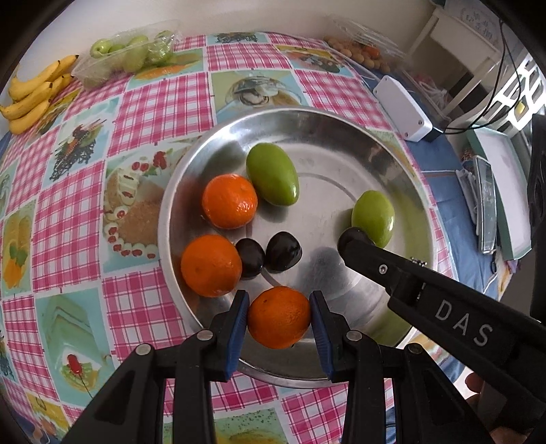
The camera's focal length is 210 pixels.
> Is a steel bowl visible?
Yes
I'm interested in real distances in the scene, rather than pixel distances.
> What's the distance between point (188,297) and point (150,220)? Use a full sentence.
The direct distance between point (188,297) and point (150,220) works out to 3.2 inches.
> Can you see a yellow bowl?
No
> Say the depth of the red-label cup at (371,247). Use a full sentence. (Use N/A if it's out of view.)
N/A
